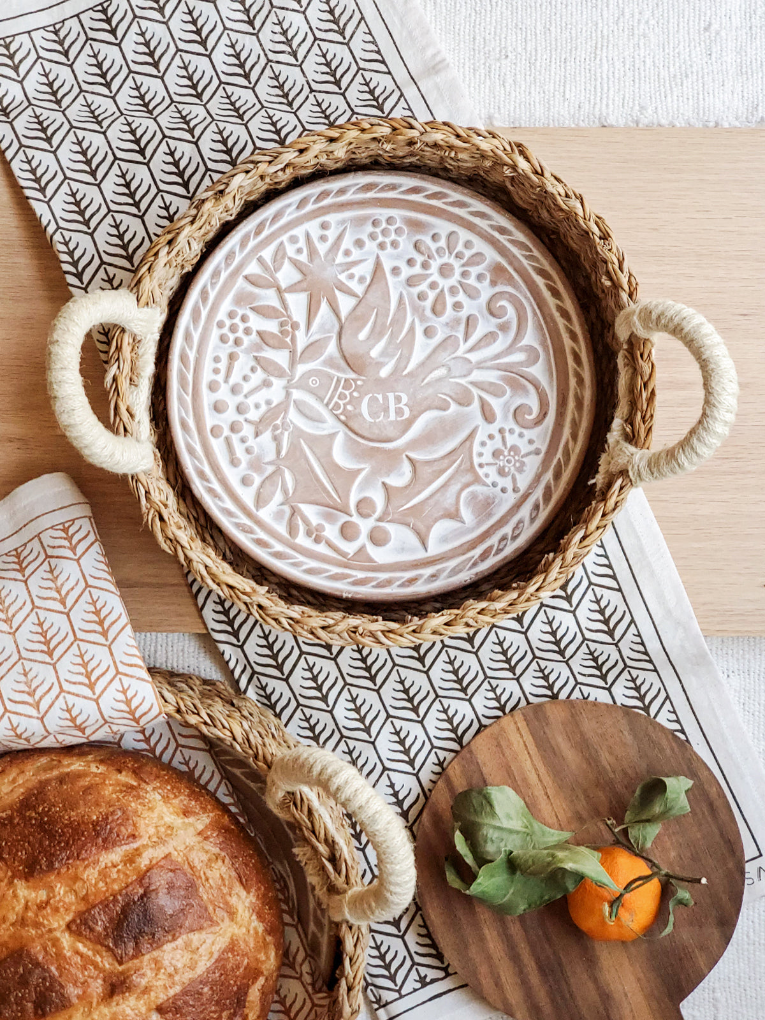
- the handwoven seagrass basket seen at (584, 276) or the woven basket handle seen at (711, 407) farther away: The handwoven seagrass basket.
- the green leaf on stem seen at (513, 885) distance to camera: 26.1 in.
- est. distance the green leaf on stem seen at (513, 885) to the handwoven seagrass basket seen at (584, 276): 13.2 in.
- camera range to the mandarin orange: 26.1 in.
